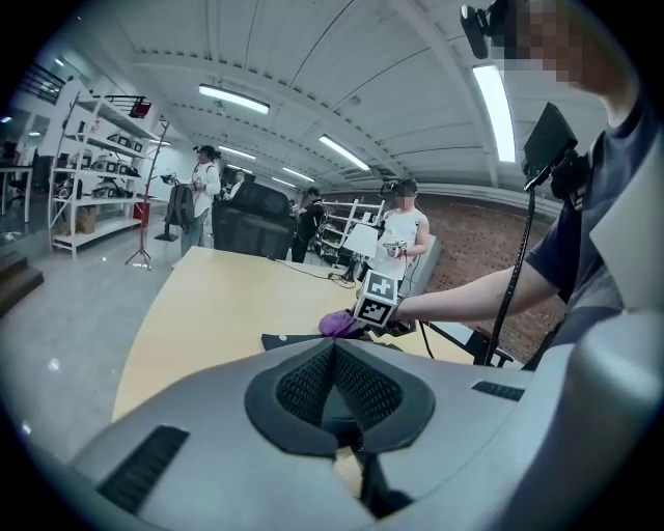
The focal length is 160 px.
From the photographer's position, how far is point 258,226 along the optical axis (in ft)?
2.81

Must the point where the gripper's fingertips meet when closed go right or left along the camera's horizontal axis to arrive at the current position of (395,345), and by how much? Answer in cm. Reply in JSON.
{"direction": "right", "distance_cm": 19.6}

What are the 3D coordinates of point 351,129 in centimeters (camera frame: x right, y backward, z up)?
(32.7, -223.8, 236.3)

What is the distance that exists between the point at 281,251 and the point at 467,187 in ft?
10.58

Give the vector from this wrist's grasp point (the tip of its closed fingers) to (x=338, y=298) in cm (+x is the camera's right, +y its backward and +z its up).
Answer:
(2.0, -58.3, -10.3)

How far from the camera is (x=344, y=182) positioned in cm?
472.7

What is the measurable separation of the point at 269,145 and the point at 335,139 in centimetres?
239.6

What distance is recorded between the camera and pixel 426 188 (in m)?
2.82

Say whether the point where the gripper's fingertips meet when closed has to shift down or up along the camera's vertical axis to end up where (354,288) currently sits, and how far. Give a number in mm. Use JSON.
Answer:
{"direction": "down", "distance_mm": 93}

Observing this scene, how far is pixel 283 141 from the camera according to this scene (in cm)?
336.4

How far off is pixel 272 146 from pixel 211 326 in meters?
5.22

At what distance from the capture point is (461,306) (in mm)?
230

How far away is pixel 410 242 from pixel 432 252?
64.55 inches

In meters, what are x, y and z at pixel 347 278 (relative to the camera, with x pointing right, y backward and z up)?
(0.095, -1.019, -0.098)

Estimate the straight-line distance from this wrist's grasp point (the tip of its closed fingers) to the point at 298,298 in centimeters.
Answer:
47.9

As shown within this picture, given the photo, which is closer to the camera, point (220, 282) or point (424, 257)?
point (220, 282)

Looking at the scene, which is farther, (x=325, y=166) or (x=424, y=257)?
(x=325, y=166)

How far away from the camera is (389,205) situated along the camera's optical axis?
12.446 ft

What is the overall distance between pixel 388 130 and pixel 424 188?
4.773 feet

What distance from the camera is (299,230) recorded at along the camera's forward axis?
8.998 ft

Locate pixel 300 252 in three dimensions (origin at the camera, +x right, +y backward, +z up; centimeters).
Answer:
(-60.2, -288.6, 20.8)

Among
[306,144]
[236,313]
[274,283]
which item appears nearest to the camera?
[236,313]

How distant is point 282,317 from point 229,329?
0.486 ft

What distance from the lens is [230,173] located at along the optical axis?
476.2 cm

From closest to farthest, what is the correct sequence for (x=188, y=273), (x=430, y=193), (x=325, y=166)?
1. (x=188, y=273)
2. (x=430, y=193)
3. (x=325, y=166)

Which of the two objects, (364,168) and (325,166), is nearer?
(364,168)

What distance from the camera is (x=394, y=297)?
272 mm
